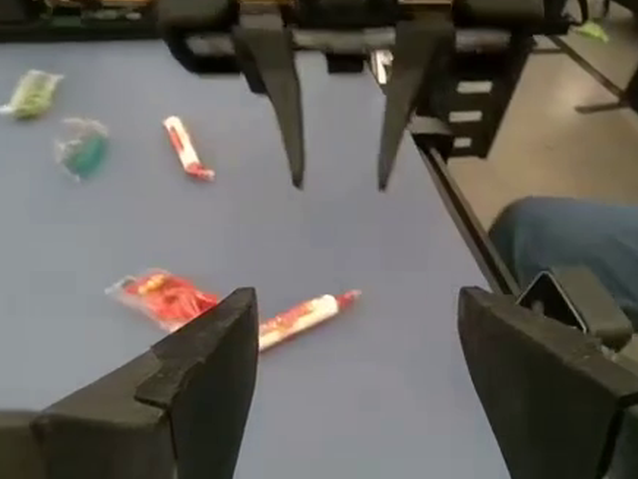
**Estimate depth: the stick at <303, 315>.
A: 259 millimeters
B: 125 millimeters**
A

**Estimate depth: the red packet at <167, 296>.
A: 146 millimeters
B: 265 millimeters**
B

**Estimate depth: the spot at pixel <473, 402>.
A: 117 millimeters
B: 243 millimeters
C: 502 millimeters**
B

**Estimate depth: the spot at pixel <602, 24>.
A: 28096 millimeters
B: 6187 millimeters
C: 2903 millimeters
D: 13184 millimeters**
C

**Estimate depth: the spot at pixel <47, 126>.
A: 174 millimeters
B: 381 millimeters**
B

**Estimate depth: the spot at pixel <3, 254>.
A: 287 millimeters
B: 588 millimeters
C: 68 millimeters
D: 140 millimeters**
A

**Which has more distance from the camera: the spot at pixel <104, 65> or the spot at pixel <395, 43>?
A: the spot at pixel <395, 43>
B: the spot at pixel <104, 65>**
B

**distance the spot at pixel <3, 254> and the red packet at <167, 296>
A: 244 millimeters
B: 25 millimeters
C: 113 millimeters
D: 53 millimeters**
C

